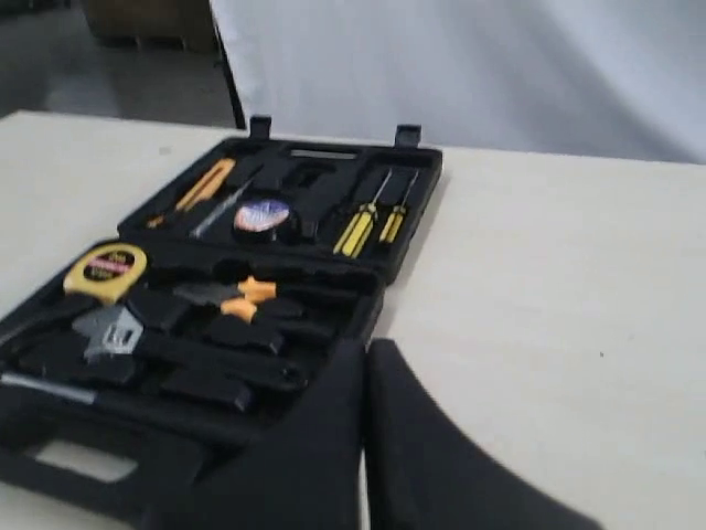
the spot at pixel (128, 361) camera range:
14.5 in
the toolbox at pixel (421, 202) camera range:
20.4 in
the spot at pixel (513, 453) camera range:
12.3 in
